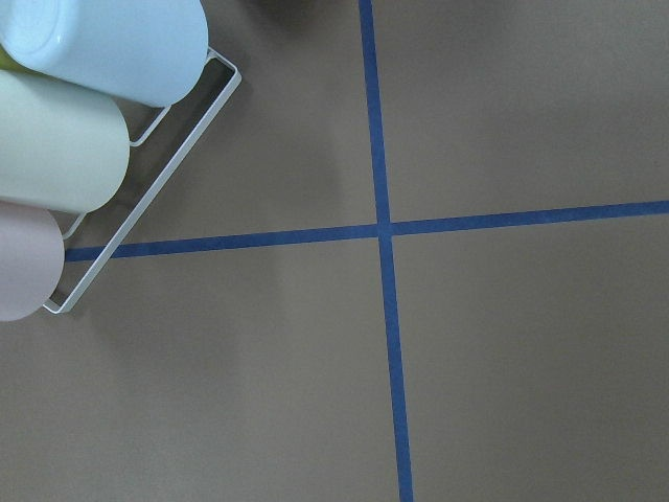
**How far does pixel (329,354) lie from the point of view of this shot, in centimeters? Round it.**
36

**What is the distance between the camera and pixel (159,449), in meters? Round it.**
0.37

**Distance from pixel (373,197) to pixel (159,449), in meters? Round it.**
0.25

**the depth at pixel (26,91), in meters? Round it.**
0.23

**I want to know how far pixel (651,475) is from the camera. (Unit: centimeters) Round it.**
35

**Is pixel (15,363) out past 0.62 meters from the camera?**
No

